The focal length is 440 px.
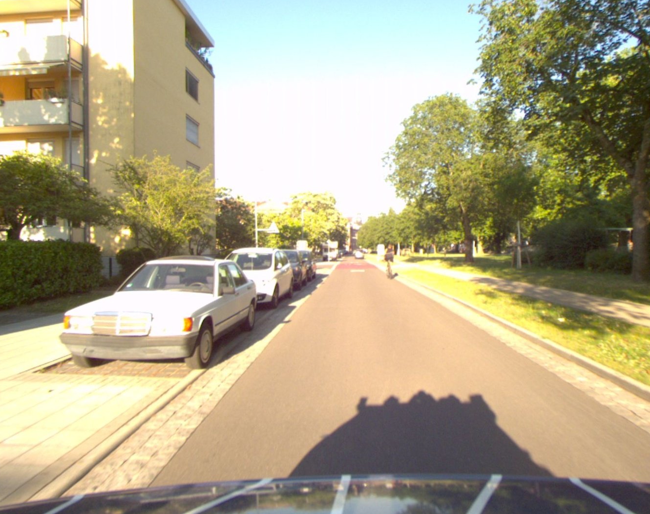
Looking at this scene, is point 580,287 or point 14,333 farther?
point 580,287

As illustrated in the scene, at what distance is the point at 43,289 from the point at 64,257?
1.25 meters

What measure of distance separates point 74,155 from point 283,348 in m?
18.2

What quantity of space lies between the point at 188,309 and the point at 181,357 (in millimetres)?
934

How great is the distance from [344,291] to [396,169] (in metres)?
16.0

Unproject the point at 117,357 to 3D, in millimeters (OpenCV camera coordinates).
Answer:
(-2332, 1137, 5184)

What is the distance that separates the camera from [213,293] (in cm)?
662

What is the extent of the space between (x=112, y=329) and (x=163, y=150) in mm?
20081

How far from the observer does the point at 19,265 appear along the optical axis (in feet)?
35.1

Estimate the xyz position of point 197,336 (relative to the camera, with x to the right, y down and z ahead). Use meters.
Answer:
(-1.57, 0.99, 5.64)

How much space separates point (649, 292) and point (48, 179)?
1602cm

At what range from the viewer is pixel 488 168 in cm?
2938

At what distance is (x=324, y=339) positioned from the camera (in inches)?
322

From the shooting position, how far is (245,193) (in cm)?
5878

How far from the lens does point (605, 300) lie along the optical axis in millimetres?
11301

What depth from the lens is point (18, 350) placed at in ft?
23.6

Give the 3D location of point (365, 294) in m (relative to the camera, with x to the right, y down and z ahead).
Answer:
(1.45, 1.30, 15.37)

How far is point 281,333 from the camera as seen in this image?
29.4 ft

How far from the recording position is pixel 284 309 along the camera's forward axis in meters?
12.4

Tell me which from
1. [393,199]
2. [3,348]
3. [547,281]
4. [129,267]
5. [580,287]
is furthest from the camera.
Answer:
[393,199]

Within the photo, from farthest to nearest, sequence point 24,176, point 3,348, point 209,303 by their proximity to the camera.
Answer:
point 24,176 → point 3,348 → point 209,303

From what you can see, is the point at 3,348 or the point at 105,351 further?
the point at 3,348

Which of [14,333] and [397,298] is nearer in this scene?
[14,333]
